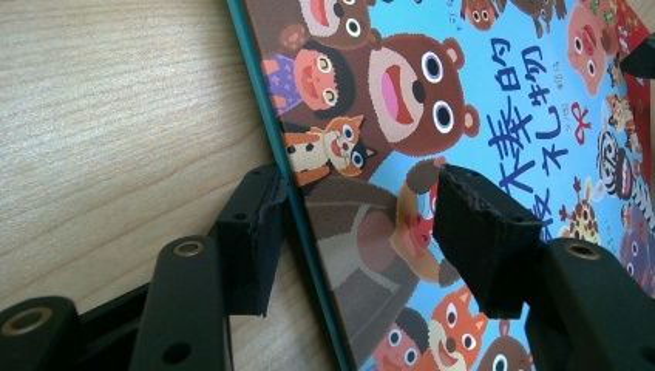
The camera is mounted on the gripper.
Input: Does the spot at pixel [626, 85] fall at a range of less than 40 cm from the camera? True or false?
Output: true
Input: Which one is farther, camera-wise: the blue cover at pixel [481, 93] or the spot at pixel [610, 23]?
Output: spot at pixel [610, 23]
Input: Please verify whether the lens is less than 21 cm from the spot at pixel [366, 59]. True or false?
Output: true
Input: Does the camera see the spot at pixel [535, 39] from a shorter distance than the spot at pixel [458, 258]? True or false?
Output: false
Input: Could you check if the spot at pixel [541, 61] is closer to the camera than 11 cm? True or false?
Output: false
Input: How far do you reckon the spot at pixel [535, 39] is from the blue cover at pixel [481, 93] in cm? Just the number.
Output: 6.5
Input: How distant is the spot at pixel [366, 59] from the spot at pixel [541, 61] in cm? Just the number.
Output: 12.5
Input: Does the spot at pixel [125, 272] lie beyond 4 cm of the camera? True or false?
Output: true
